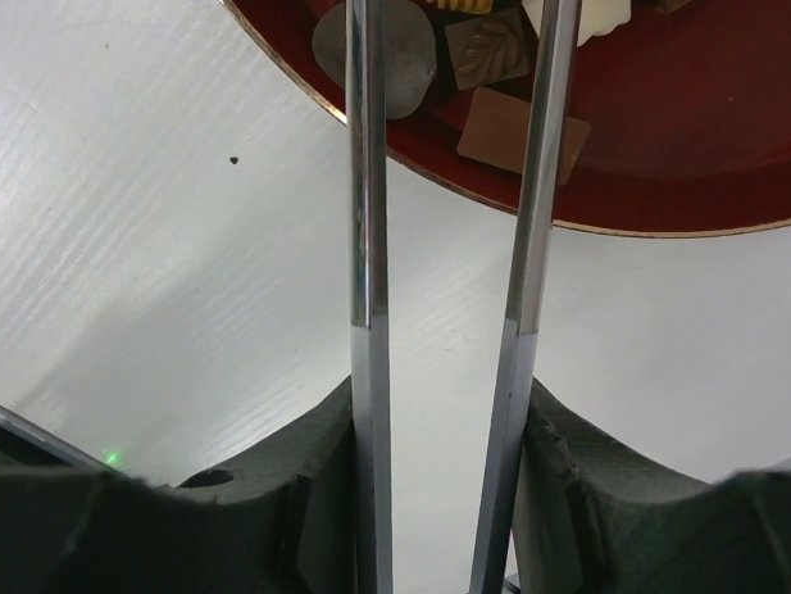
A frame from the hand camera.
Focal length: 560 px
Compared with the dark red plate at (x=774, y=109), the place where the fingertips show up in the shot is lower.
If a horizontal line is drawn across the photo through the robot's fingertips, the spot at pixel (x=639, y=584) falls below it.
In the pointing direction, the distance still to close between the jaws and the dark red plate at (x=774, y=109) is 7.7 cm.
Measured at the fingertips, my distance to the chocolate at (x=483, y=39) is 9.1 cm.
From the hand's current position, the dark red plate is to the right.
